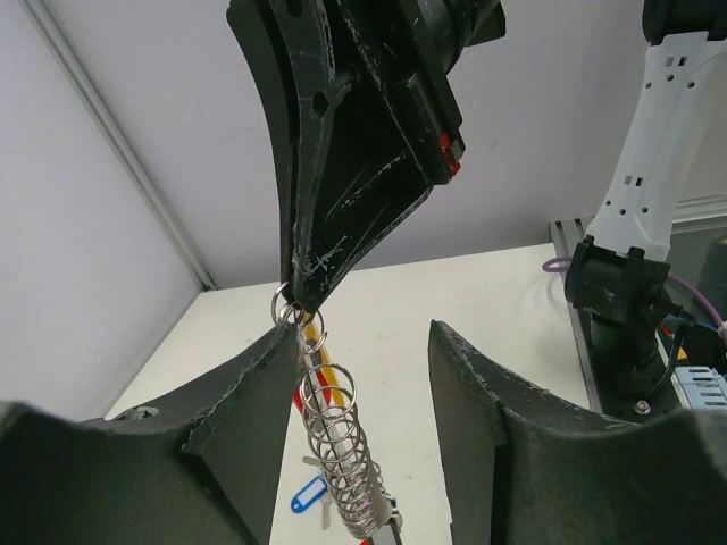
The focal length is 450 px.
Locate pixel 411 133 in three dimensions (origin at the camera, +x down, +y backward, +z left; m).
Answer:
(-0.060, -0.187, -0.020)

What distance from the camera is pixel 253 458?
9.2cm

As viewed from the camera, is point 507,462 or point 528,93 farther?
point 528,93

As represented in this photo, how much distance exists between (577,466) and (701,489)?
0.051 feet

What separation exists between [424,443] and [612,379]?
21.3cm

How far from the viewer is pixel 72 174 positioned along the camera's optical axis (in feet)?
2.42

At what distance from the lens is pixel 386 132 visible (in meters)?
0.19

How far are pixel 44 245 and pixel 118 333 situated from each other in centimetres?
18.8

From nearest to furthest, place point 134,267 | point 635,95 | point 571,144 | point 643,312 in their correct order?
point 643,312
point 635,95
point 571,144
point 134,267

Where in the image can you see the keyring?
(323,377)

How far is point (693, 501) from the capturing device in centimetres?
3.5

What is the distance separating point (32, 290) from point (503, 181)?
745mm

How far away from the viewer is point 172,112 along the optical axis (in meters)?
0.78

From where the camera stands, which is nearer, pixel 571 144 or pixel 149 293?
pixel 571 144

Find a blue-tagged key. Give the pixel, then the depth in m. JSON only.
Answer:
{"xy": [306, 496], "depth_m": 0.478}

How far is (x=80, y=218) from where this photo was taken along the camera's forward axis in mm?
739

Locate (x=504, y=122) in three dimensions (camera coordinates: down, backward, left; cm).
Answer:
(-23.5, -67.1, -21.3)

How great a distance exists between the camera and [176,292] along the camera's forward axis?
3.020 ft

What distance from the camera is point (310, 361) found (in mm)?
180
